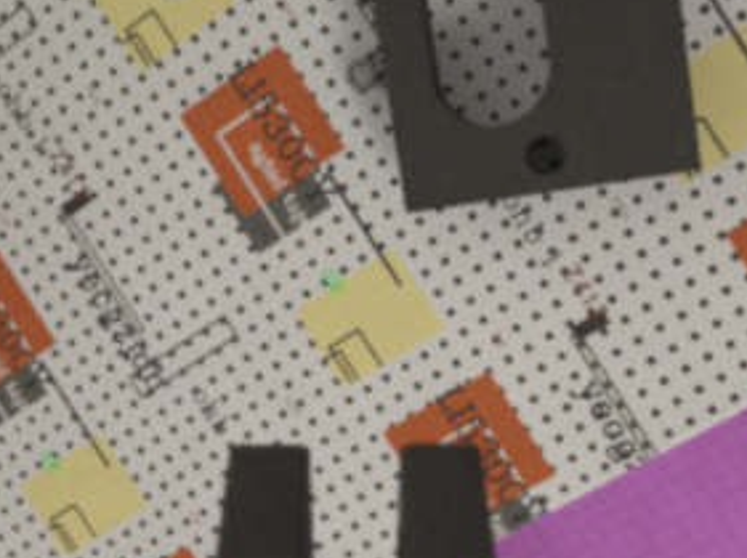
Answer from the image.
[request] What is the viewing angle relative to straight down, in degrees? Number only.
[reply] 14
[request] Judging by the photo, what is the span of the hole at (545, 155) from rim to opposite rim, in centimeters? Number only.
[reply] 1.5
